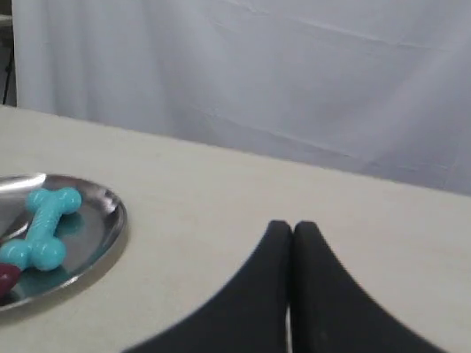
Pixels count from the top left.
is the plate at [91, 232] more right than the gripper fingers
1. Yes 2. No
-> 2
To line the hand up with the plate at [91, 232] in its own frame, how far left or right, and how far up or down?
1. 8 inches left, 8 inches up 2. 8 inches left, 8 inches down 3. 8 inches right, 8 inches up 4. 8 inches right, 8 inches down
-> 2
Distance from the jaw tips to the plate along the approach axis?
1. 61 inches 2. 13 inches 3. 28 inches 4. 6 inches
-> 2
